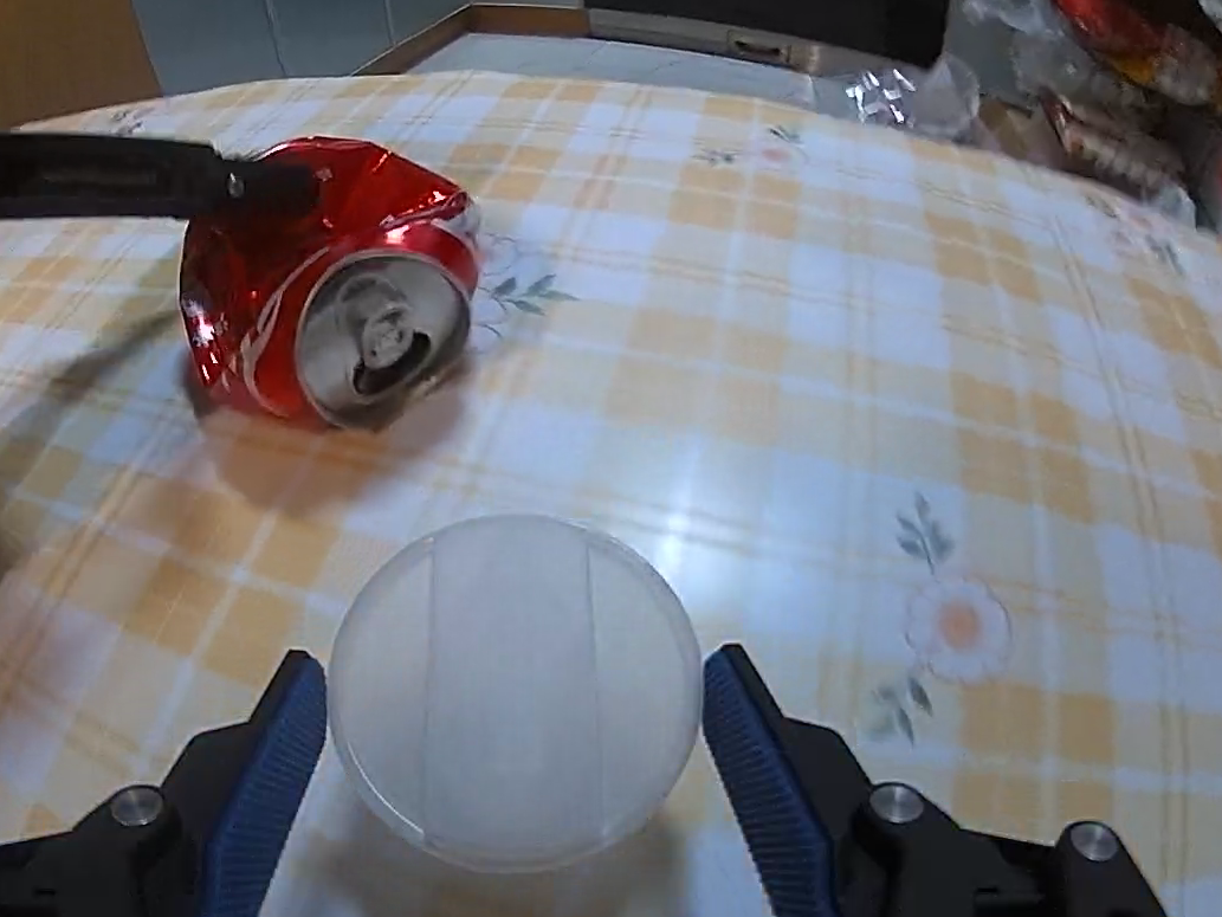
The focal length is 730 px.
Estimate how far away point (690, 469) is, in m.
0.191
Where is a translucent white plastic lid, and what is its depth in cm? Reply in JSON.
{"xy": [512, 693], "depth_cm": 11.6}
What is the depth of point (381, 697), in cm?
11.7
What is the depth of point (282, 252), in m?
0.214
